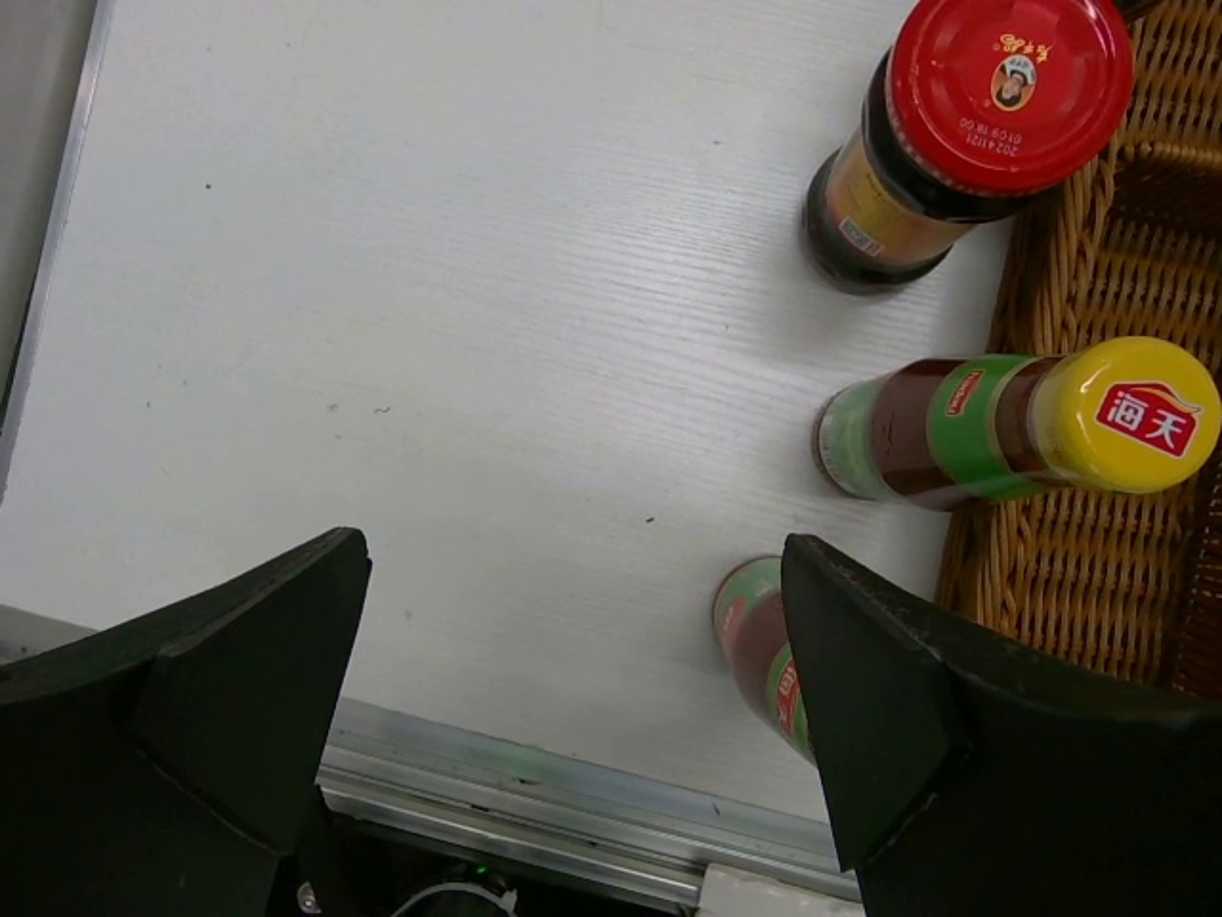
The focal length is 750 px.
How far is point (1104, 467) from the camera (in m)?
0.15
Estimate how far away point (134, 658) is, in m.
0.08
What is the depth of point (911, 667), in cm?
8.5
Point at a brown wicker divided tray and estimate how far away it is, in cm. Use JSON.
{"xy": [1104, 581], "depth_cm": 32.8}
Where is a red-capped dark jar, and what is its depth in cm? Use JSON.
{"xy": [999, 96], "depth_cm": 20.6}
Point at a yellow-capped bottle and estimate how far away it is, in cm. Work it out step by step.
Location: (940, 434)
Endpoints: (1011, 357), (1023, 496)
Size in the image = √((1023 − 1011)² + (496 − 357)²) = 140 px
Physical size ≈ 3.5 cm
Distance from the camera = focal length × physical size ÷ size in the image = 750 × 3.5 ÷ 140 = 18.8 cm
